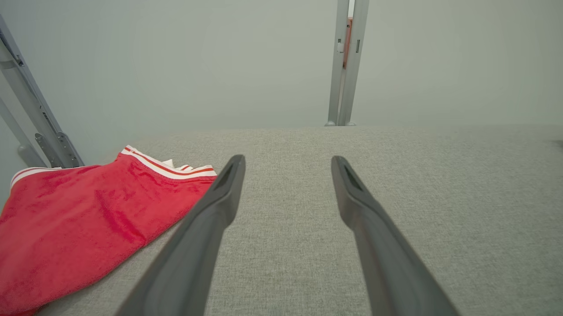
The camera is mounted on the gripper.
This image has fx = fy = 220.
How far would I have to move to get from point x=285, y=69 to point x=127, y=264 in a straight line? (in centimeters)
61.3cm
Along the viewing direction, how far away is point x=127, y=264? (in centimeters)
19.9cm
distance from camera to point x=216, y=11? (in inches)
23.0in
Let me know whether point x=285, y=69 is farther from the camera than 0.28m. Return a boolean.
true
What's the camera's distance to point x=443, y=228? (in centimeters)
21.7cm
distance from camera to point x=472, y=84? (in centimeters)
67.6cm
